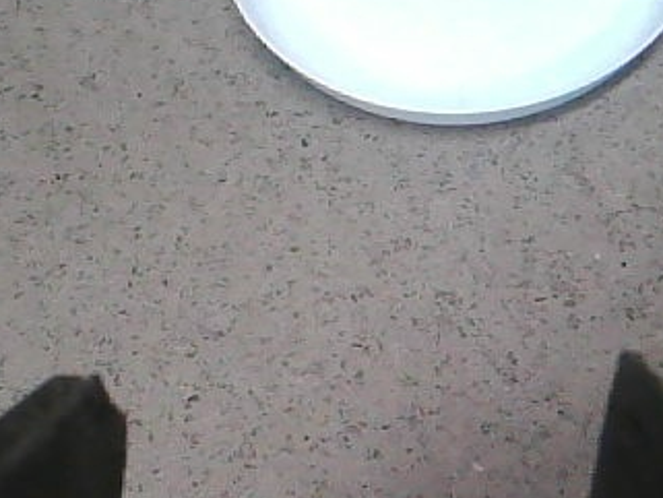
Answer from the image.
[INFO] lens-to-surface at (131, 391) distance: 33 centimeters.
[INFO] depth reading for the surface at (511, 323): 33 centimeters.
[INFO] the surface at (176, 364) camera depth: 33 centimeters.
